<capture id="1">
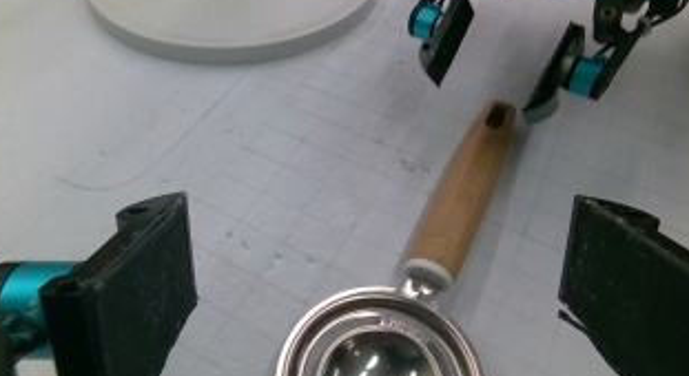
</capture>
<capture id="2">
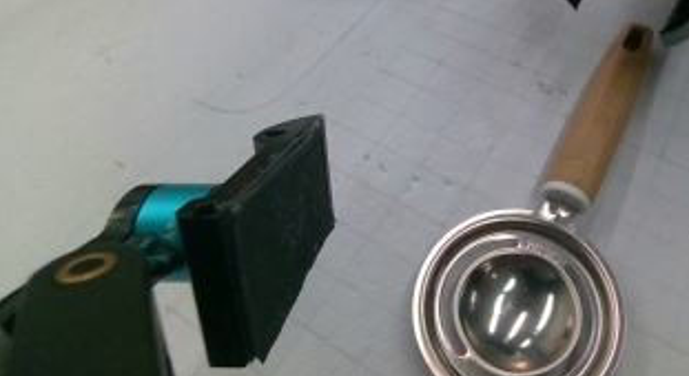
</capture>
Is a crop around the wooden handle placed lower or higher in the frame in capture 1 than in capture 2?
lower

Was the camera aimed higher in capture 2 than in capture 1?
no

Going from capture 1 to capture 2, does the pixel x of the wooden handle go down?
no

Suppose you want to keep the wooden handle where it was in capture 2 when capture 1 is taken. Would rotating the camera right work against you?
yes

